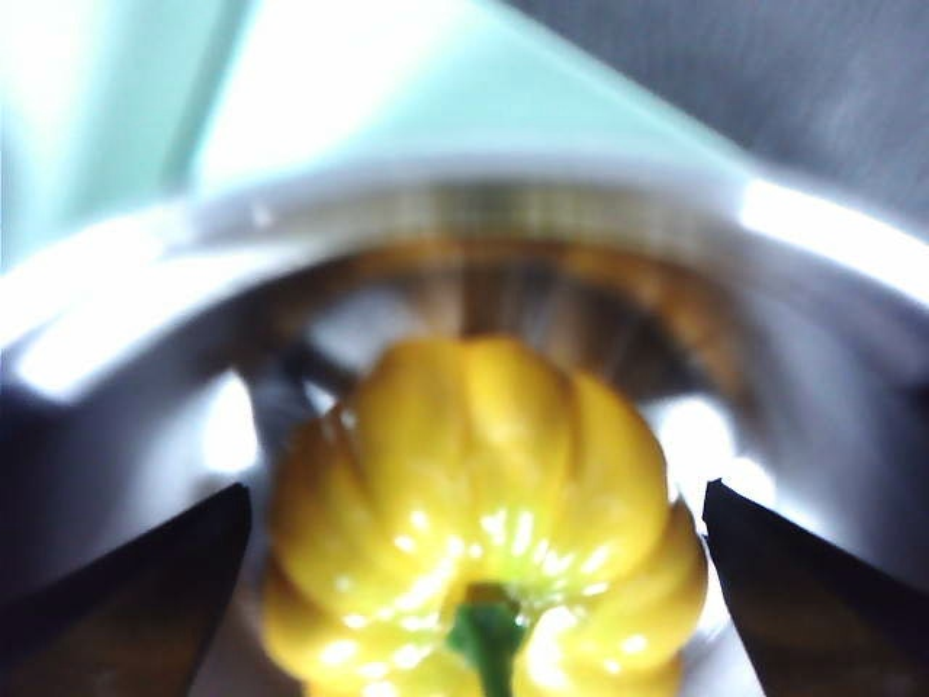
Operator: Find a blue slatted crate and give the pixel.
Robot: I don't see a blue slatted crate.
Operator: What distance lies between the pumpkin @ x=486, y=508 and the tips of the gripper?
Robot: approximately 29 mm
